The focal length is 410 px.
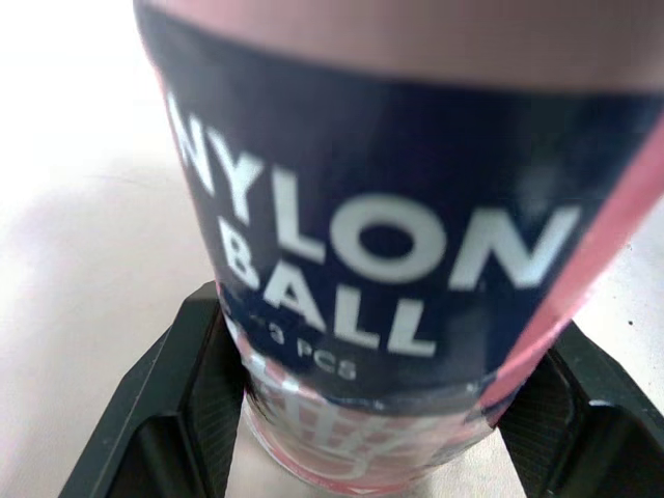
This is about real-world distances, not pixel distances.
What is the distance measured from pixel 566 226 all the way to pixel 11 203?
16.1 cm

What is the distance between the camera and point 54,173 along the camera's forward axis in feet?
0.477

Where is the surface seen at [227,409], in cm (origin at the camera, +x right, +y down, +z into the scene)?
(-1.9, 2.9, 7.2)

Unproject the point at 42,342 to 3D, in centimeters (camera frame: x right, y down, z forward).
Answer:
(-7.5, 2.4, 10.3)

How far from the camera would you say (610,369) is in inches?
2.43

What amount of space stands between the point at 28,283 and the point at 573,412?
0.442 feet

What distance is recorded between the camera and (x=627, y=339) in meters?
0.114

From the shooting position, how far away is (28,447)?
87 millimetres

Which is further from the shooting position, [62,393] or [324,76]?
[62,393]

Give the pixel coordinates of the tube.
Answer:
(394, 239)

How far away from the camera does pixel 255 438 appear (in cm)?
8.7

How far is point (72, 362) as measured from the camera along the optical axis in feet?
0.328

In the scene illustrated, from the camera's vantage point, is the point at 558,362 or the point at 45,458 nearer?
the point at 558,362

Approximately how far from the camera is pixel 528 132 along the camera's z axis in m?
0.037

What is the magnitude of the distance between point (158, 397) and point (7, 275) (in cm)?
9.0

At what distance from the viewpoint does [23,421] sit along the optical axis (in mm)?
90

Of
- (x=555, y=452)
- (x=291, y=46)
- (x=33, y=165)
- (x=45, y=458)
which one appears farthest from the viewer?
(x=33, y=165)

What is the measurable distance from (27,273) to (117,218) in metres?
0.029
